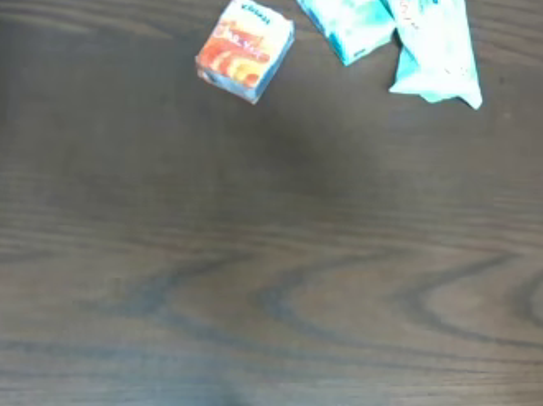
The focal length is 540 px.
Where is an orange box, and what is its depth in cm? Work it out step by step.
Position in the image: (254, 35)
Endpoints: (222, 88), (269, 9)
Size in the image = sqrt((269 - 222)^2 + (88 - 9)^2) = 92 px
True size: about 7.6 cm
Distance from the camera = focal length * true size / size in the image = 540 * 7.6 / 92 = 44.6 cm
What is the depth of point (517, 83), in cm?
48.9
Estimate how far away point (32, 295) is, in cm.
37.8
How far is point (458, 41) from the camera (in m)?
0.451
